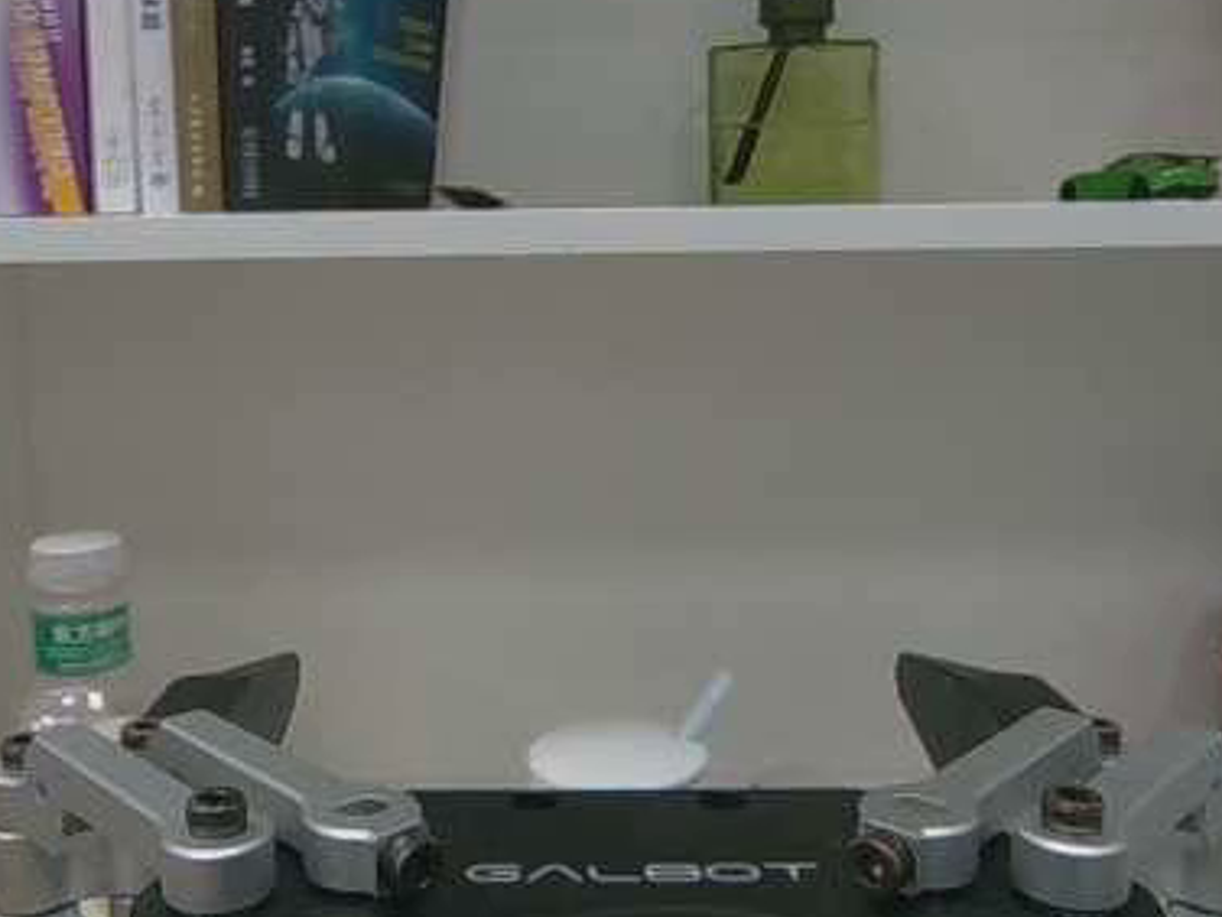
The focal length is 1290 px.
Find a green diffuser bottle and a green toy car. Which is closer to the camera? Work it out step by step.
Green diffuser bottle: at (814, 141), depth ~ 68.4 cm
Green toy car: at (1155, 173), depth ~ 59.4 cm
Depths: 59.4 < 68.4
Closer to the camera: green toy car
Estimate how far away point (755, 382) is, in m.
0.764
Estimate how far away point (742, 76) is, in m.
0.690
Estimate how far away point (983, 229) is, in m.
0.513
